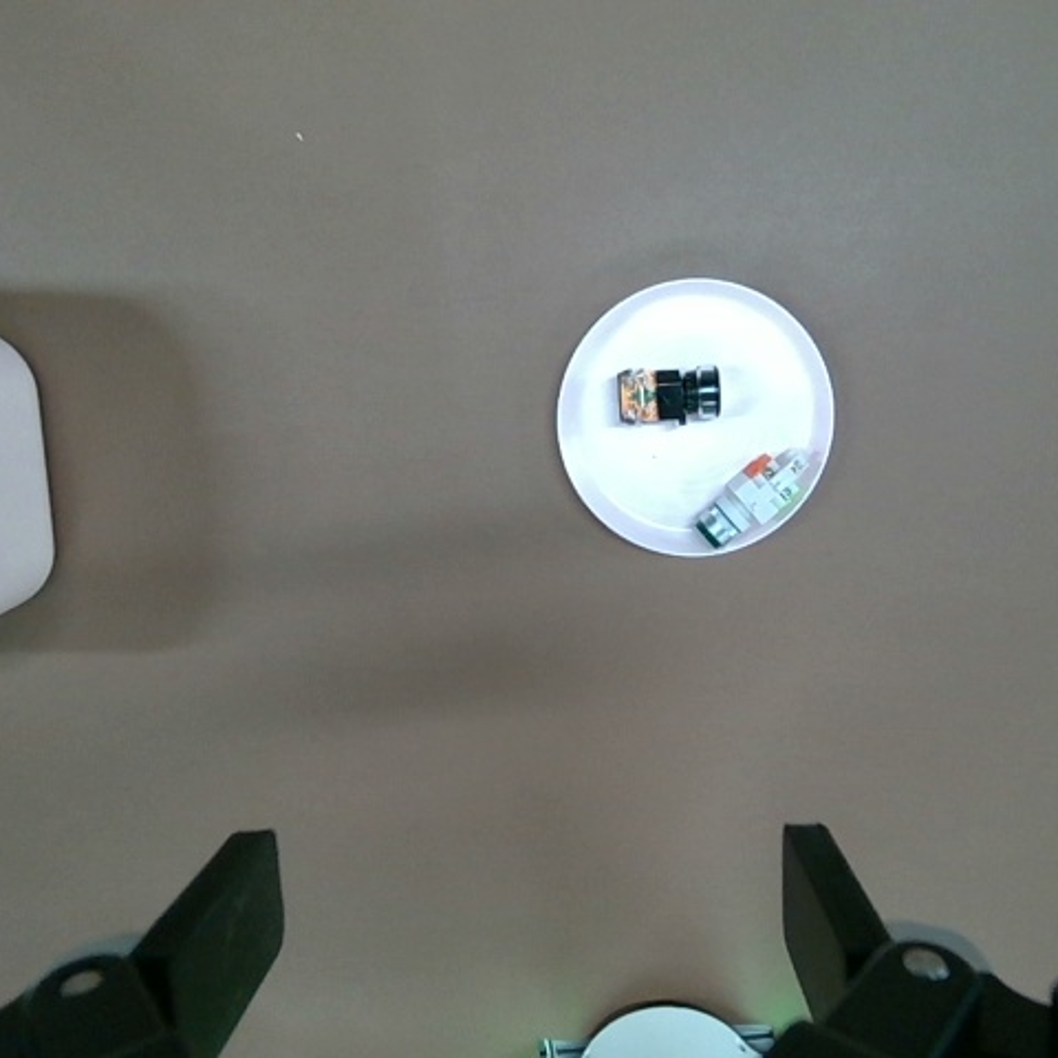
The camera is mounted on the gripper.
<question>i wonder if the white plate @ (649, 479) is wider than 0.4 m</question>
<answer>No</answer>
